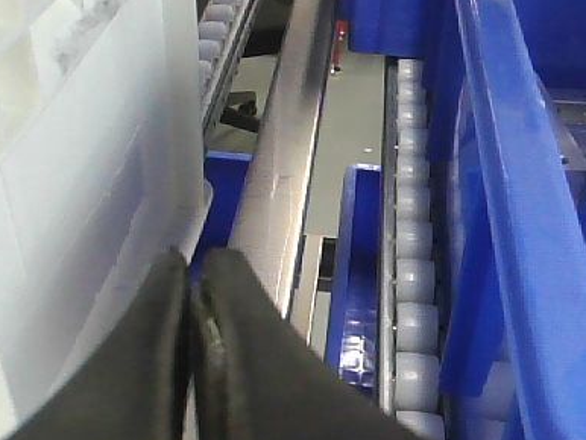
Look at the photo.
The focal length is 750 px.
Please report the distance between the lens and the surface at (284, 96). Depth: 543 mm.
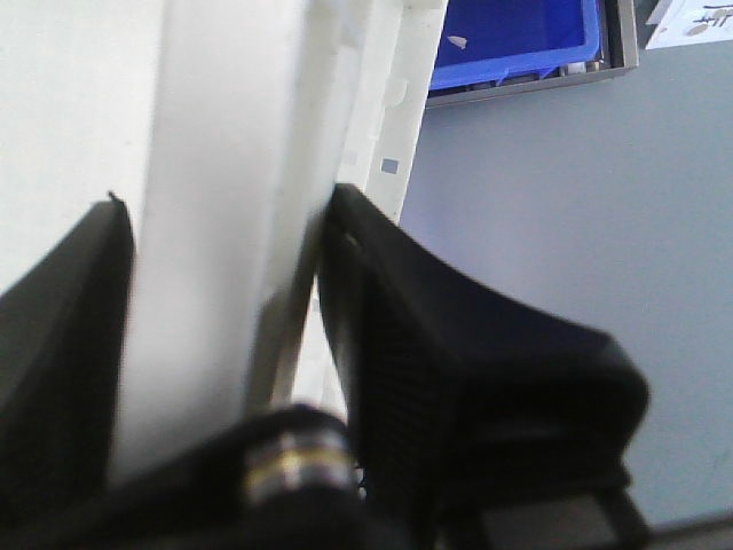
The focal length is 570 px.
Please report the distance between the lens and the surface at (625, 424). Depth: 63 mm.
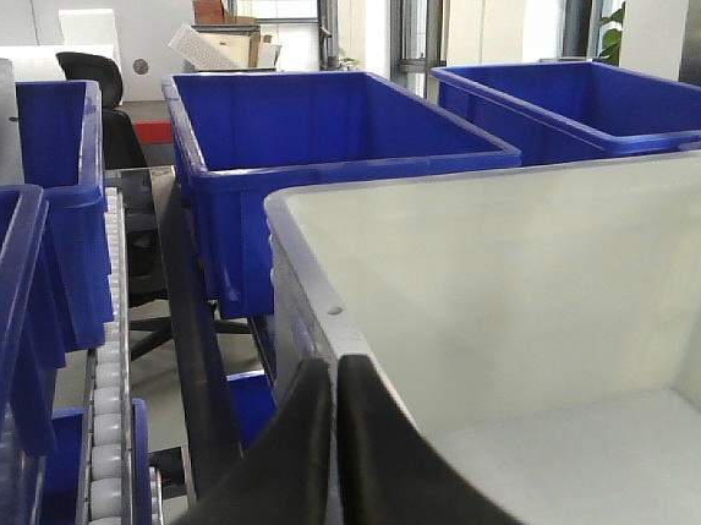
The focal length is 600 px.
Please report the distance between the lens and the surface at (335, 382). Depth: 112 mm.
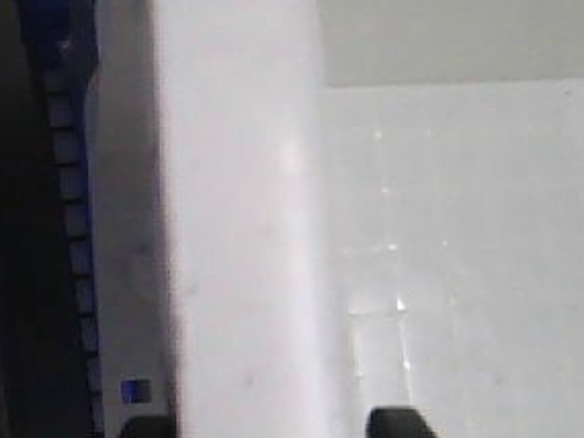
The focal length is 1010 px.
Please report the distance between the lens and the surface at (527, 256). Depth: 331 mm.
